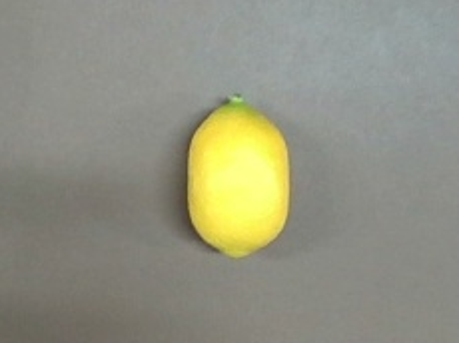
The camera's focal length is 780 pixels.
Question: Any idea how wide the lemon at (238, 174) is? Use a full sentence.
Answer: The real-world width of the lemon at (238, 174) is close to 58 millimetres.

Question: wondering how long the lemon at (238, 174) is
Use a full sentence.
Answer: At its longest, the lemon at (238, 174) measures roughly 92 millimetres.

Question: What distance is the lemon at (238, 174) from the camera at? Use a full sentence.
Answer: From the lens, the lemon at (238, 174) is about 420 millimetres away.

